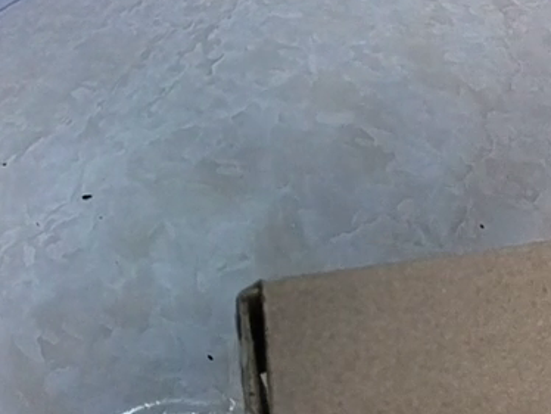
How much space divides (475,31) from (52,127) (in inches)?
13.68

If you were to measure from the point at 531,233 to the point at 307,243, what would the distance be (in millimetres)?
130

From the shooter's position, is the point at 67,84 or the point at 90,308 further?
the point at 67,84

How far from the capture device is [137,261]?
27.0 cm

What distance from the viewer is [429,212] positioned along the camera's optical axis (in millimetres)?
287

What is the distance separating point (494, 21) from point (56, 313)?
0.418 m

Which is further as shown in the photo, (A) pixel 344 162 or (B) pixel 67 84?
(B) pixel 67 84

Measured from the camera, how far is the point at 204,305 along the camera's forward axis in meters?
0.253

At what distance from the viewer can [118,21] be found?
427mm

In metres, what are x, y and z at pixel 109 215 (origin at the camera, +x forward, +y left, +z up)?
(0.289, 0.095, -0.005)

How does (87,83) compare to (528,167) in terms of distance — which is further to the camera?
(87,83)

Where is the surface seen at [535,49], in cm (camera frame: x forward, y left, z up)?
(39.4, -22.3, 13.5)

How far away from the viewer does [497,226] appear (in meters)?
0.279

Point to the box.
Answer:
(507, 401)

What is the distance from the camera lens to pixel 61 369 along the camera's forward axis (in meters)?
0.230

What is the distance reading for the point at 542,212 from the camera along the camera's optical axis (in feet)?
0.933

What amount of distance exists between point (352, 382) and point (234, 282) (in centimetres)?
20.4

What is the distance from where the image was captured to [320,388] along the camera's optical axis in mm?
60
